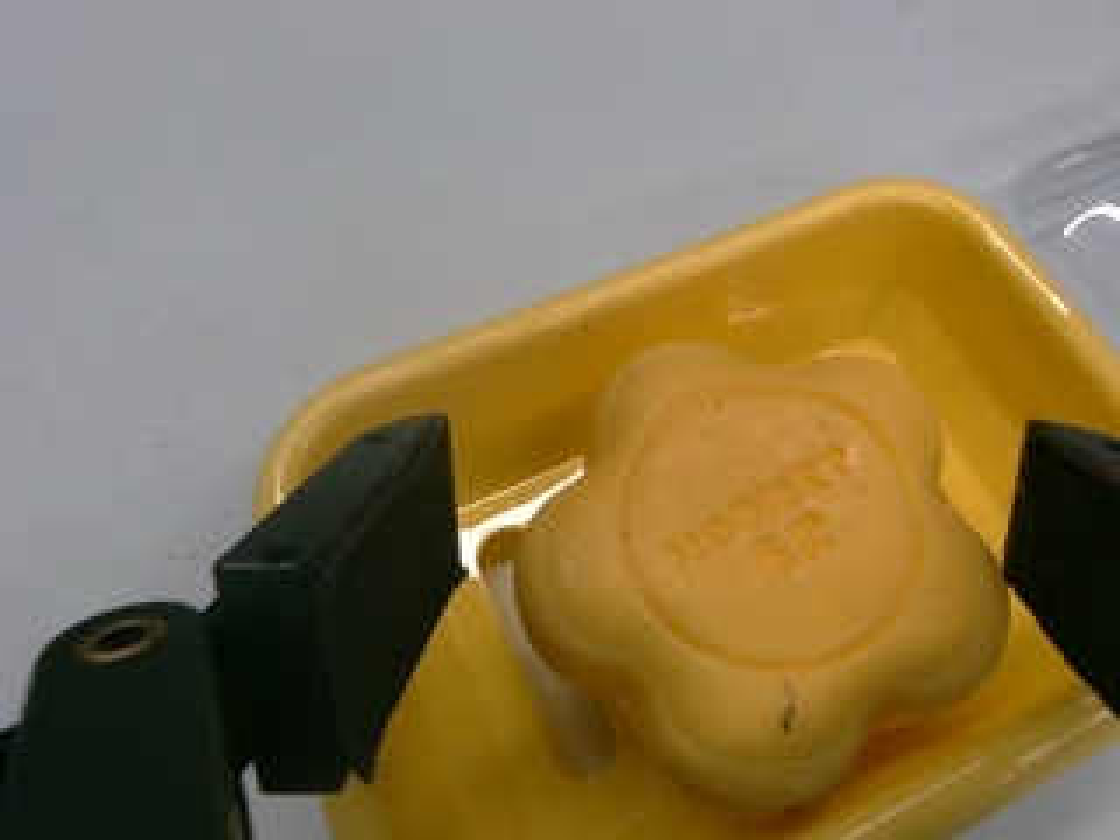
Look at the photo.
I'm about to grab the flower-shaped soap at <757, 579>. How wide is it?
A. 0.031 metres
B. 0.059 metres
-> B. 0.059 metres
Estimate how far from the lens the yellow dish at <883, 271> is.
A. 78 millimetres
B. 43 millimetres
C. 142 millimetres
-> C. 142 millimetres
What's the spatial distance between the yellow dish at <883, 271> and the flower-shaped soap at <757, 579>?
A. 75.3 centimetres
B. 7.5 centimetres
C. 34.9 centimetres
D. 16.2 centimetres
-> B. 7.5 centimetres
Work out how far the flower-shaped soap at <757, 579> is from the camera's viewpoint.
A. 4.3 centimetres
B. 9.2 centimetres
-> B. 9.2 centimetres
